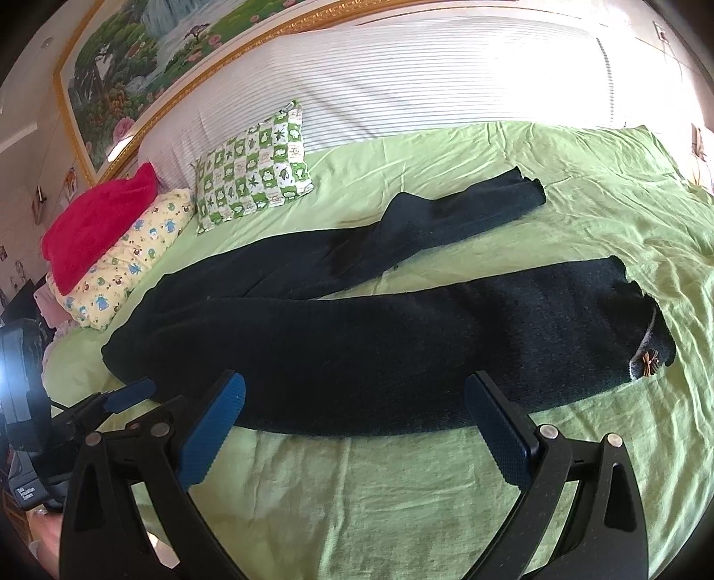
What depth would a depth sensor at the camera report for the surface at <254, 368>? Tell me briefly.
Answer:
About 0.21 m.
Distance, the sheet at <402, 491> to the striped white headboard at <402, 80>? Tell me briefly.
Answer:
They're about 0.63 m apart.
Which is farther from the spot the photo was taken from, the striped white headboard at <402, 80> or the sheet at <402, 491>? Tell me briefly.
Answer:
Probably the striped white headboard.
